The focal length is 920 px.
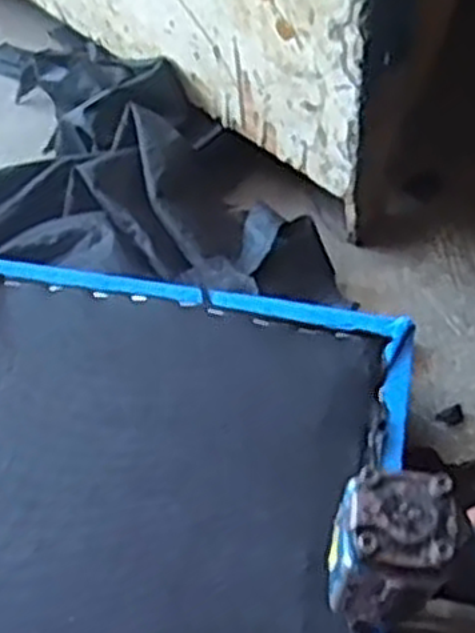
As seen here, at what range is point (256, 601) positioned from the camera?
0.503 metres

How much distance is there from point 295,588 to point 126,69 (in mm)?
455

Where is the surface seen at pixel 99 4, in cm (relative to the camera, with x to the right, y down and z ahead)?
(-11.1, -24.5, 75.1)

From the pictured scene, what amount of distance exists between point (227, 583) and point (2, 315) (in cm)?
22.7

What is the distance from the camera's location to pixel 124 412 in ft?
1.830

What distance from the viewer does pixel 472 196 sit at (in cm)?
75.6

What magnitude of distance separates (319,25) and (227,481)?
284 mm

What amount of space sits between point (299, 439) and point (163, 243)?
0.651 feet

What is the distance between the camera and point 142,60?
75.8cm

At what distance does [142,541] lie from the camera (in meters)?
0.518

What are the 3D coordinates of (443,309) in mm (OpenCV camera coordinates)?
(153, -3, 705)

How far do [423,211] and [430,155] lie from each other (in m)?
0.044

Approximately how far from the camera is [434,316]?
70.2 cm

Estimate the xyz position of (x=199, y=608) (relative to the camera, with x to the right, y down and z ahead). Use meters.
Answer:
(-0.021, 0.163, 0.501)

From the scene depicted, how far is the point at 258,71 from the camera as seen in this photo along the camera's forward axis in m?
0.662

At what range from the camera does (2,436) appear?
0.545m

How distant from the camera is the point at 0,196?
686mm
